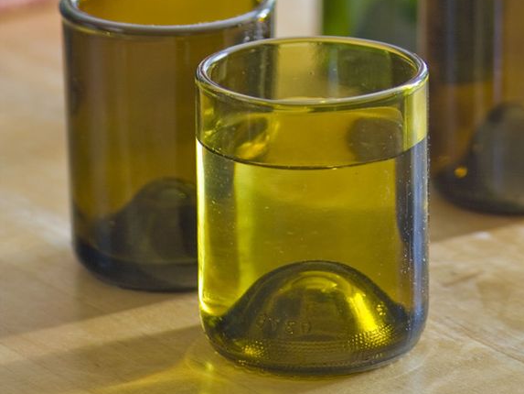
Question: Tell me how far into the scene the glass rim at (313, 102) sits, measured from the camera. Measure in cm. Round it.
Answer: 71 cm

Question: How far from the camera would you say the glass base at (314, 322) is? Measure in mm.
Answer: 724 mm

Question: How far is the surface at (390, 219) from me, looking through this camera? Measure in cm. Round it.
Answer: 72 cm

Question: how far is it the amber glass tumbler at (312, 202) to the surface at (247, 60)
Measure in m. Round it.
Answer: 0.06 m

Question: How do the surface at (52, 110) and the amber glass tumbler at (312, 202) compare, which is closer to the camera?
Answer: the amber glass tumbler at (312, 202)

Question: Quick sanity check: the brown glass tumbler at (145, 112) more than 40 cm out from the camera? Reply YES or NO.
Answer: YES

